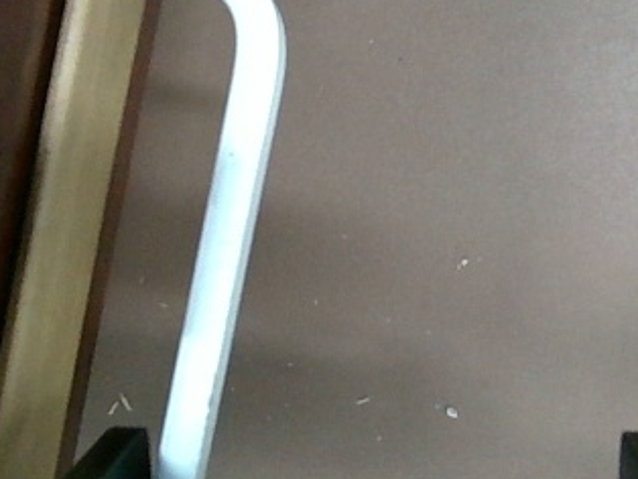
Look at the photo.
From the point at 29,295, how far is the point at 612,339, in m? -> They're about 0.205 m apart.
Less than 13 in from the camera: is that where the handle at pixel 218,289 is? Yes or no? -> yes
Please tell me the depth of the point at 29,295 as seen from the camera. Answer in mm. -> 143 mm from the camera.
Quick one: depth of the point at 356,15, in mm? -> Estimated at 279 mm.
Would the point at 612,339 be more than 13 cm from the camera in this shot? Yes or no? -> yes
